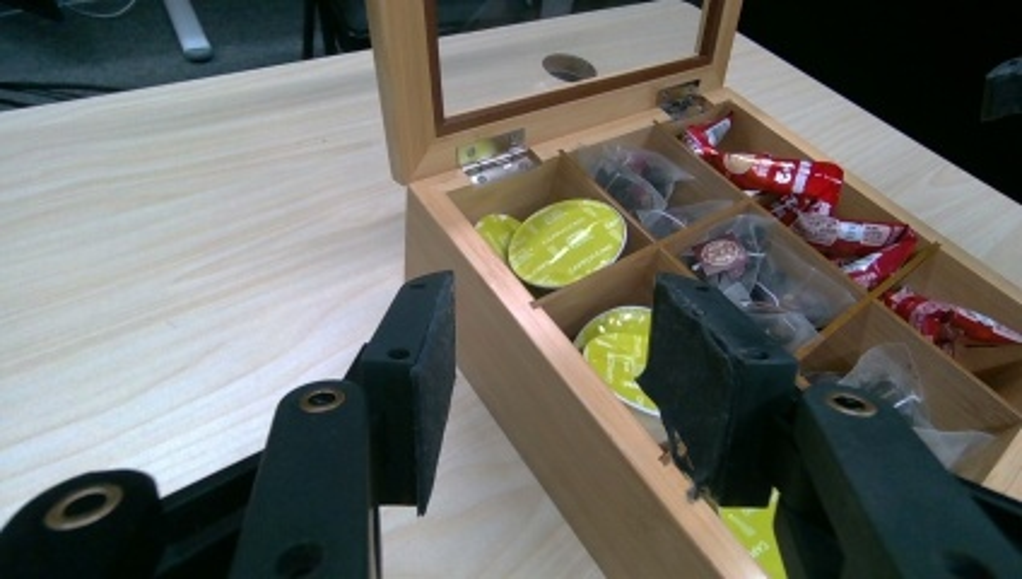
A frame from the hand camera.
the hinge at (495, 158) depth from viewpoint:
24.8cm
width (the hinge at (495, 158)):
2.0cm
